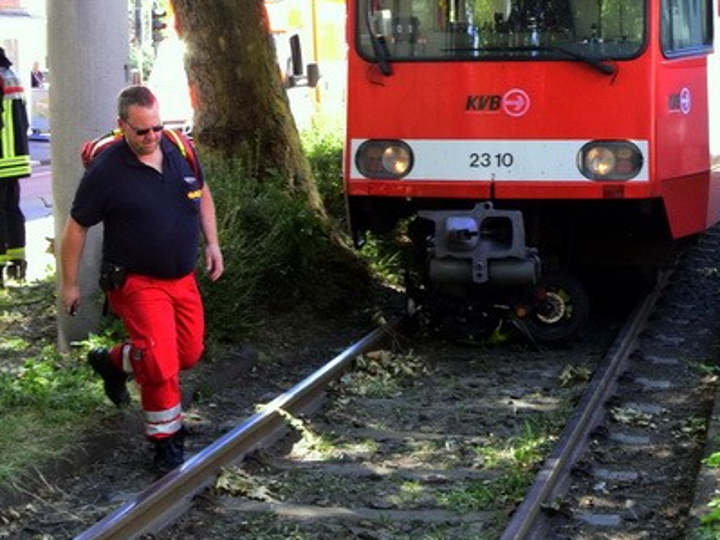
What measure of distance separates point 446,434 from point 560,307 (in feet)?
7.21

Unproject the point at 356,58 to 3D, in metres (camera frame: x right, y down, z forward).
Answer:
(-0.02, -1.24, 9.59)

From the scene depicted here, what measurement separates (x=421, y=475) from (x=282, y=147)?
4646mm

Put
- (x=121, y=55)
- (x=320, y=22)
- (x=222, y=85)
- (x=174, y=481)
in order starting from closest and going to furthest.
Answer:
1. (x=174, y=481)
2. (x=121, y=55)
3. (x=222, y=85)
4. (x=320, y=22)

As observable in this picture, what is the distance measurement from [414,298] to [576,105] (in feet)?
5.88

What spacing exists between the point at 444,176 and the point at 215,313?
60.3 inches

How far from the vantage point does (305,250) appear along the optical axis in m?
10.6

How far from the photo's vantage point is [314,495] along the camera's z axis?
6.84 m

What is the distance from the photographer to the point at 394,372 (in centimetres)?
909

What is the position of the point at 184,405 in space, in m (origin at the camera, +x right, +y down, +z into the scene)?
(-0.87, 0.68, 8.35)

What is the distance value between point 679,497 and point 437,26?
3.67 m

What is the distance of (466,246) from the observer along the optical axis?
30.2ft

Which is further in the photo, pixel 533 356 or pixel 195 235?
pixel 533 356

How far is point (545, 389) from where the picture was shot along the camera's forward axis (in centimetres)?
880

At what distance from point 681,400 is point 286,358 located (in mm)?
2329

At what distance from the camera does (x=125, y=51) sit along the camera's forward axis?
856 cm

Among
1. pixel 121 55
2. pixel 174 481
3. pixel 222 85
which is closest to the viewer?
pixel 174 481

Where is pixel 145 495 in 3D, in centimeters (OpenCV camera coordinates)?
(-81, 87, 641)

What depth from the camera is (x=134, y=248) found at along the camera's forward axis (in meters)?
6.86

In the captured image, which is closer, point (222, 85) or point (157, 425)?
point (157, 425)

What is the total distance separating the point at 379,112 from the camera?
9.55 meters

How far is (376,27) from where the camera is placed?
9.55 meters

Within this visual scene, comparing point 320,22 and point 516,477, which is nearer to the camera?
point 516,477
